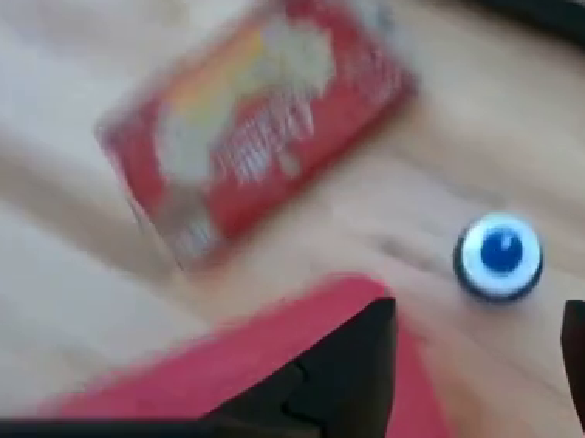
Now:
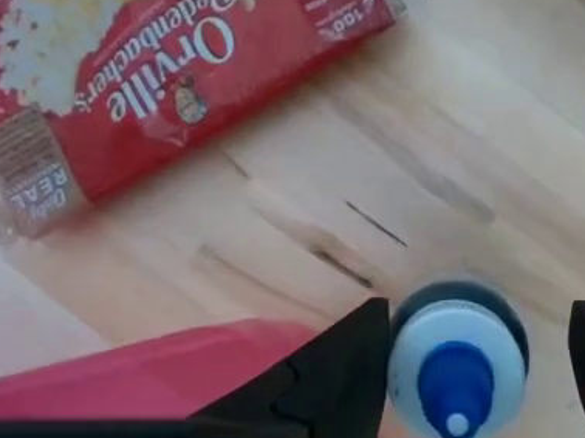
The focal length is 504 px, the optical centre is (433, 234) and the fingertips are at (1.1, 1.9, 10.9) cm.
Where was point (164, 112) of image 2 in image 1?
[272, 174]
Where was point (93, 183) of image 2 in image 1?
[229, 227]
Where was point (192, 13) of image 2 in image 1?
[283, 106]
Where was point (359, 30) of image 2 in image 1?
[392, 98]
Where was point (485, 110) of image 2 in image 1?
[486, 136]
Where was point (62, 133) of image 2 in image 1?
[204, 199]
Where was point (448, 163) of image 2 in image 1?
[468, 174]
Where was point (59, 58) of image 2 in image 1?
[197, 151]
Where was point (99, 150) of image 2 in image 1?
[231, 205]
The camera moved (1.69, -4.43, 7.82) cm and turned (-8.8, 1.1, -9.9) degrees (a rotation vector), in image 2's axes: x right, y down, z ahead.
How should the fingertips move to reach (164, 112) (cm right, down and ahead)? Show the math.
Same point in image 1: (272, 174)
Lens distortion: small
Without the rotation = (272, 174) rotated by (8.8, -1.1, 9.9) degrees = (276, 64)
Shift in x = 276 - 164 = 112 px
Pixels from centre = 276 - 433 = -157 px
Depth = (focal length * move right - pixels from centre * move ahead) / shift = (504 * 1.69 - (-157) * 7.82) / 112 = (851.76 - (-1227.74)) / 112 = 2079.5 / 112 = 18.6 cm
Right of the camera = (x - centre x) * depth / focal length = (164 - 433) * 18.6 / 504 = -9.9 cm
Down from the camera = (y - centre y) * depth / focal length = (112 - 234) * 18.6 / 504 = -4.5 cm
Offset = (right, down, depth) - fingertips = (-9.9, -4.5, 18.6) - (1.1, 1.9, 10.9) = (-11.0, -6.4, 7.7) cm
Between the fingers? no
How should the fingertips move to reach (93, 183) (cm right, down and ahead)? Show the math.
Same point in image 1: (229, 227)
Lens distortion: small
Without the rotation = (229, 227) rotated by (8.8, -1.1, 9.9) degrees = (225, 112)
Shift in x = 225 - 93 = 132 px
Pixels from centre = 225 - 433 = -208 px
Depth = (focal length * move right - pixels from centre * move ahead) / shift = (504 * 1.69 - (-208) * 7.82) / 132 = (851.76 - (-1626.56)) / 132 = 2478.32 / 132 = 18.8 cm
Right of the camera = (x - centre x) * depth / focal length = (93 - 433) * 18.8 / 504 = -12.7 cm
Down from the camera = (y - centre y) * depth / focal length = (183 - 234) * 18.8 / 504 = -1.9 cm
Offset = (right, down, depth) - fingertips = (-12.7, -1.9, 18.8) - (1.1, 1.9, 10.9) = (-13.8, -3.8, 7.9) cm
Between the fingers? no
